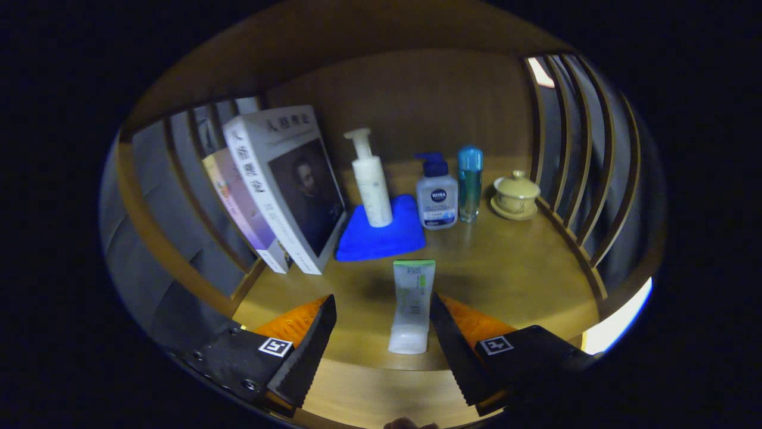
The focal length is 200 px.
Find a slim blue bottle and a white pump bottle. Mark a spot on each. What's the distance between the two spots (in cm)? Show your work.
Slim blue bottle: at (470, 181), depth ≈ 26.3 cm
White pump bottle: at (370, 179), depth ≈ 28.0 cm
Offset in the image plane ≈ 14.7 cm
Depth offset = 28.0 - 26.3 = 1.7 cm
Straight-line distance = sqrt(offset in the image plane^2 + depth offset^2) = sqrt(14.7^2 + 1.7^2) = 14.8 cm
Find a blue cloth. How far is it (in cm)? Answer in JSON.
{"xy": [381, 235], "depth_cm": 30.2}
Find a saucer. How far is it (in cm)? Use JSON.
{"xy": [518, 217], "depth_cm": 27.6}
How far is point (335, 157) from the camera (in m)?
0.366
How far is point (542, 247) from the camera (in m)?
0.228
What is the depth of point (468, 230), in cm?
30.0
